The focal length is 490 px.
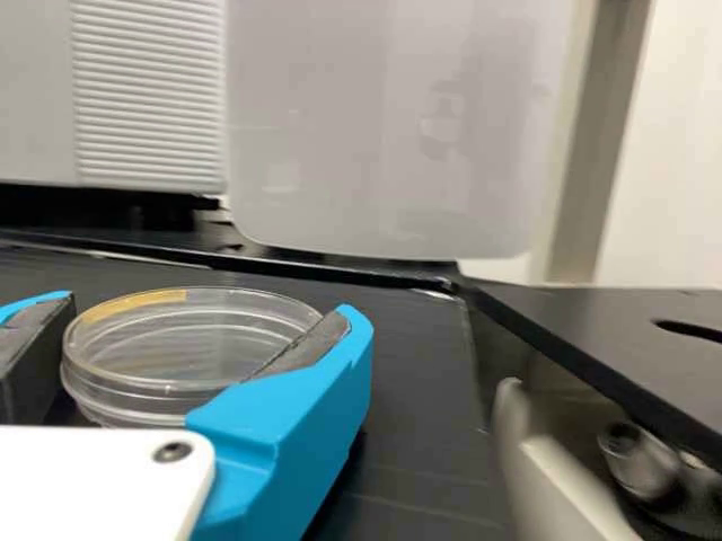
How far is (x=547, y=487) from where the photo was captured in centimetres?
22.3

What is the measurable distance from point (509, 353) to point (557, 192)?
0.347 ft

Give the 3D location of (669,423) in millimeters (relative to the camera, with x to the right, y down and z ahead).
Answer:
(93, 45, 147)

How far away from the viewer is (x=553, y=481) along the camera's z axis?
0.724 feet

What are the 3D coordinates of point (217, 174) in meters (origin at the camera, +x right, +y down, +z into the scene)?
(-0.136, -0.096, 0.483)

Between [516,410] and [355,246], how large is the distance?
0.590 feet

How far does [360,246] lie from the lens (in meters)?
0.387

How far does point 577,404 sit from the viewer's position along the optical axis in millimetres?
255

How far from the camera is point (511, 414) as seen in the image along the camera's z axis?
26.0 centimetres

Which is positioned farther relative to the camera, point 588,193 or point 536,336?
point 588,193

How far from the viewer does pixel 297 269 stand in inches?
13.92

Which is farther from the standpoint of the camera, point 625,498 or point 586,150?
point 586,150

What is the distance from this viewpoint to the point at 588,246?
30.8 centimetres

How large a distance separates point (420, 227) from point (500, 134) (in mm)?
87

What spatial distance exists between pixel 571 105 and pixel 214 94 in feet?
1.052

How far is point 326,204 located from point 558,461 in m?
0.241

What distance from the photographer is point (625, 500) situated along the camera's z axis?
0.199 m

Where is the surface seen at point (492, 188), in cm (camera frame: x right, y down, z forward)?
(10.2, -6.2, 36.8)

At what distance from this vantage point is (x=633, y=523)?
189 mm

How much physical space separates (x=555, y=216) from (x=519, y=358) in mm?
94
